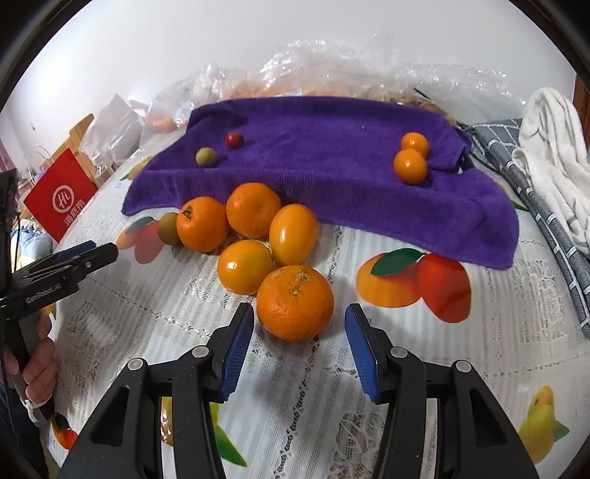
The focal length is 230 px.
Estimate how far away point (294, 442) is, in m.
0.085
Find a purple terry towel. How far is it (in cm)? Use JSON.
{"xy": [324, 152], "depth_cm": 22.5}
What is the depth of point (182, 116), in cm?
32.4
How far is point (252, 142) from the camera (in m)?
0.257
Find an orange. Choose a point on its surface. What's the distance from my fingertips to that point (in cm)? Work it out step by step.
Where the fingertips would meet: pixel (301, 313), depth ≈ 12.9 cm
Orange: pixel (295, 298), depth ≈ 10.5 cm
Forward = object depth − fingertip depth = 10.5 − 12.9 = -2.4 cm
Right of the fingertips ≈ -0.3 cm
Down from the fingertips ≈ -1.4 cm
Straight-line distance = √(forward² + right² + down²) = √((-2.4)² + (-0.3)² + (-1.4)²) = 2.8 cm
